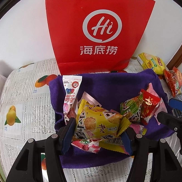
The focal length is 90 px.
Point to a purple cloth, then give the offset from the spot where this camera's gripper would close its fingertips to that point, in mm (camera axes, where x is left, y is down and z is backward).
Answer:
[112,83], offset (-51, -65, -112)

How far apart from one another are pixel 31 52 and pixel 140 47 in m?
0.474

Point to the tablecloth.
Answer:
[21,104]

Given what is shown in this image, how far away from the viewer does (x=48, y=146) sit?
5.7cm

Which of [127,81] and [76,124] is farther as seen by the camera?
[127,81]

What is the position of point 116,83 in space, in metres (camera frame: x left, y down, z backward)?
(-0.075, -0.022, -0.241)

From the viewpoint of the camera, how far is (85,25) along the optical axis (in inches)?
5.36

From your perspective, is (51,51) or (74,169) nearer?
(74,169)

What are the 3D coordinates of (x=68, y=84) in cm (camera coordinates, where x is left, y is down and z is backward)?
(4.3, -1.4, -16.2)

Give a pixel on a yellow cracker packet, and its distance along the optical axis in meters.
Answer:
(98, 123), 0.094 meters

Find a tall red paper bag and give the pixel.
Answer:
(98,35)

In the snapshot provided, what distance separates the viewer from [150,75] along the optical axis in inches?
9.78

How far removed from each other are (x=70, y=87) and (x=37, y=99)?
13.1cm

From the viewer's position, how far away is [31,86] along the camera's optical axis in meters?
0.237

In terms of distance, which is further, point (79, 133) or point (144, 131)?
point (144, 131)

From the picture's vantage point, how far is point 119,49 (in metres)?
0.201

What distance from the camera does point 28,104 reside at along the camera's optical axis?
0.202 meters

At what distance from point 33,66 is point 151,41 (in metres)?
0.538

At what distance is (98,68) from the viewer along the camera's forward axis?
261mm

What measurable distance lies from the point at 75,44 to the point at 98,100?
149 mm

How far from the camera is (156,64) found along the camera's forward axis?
0.906 ft
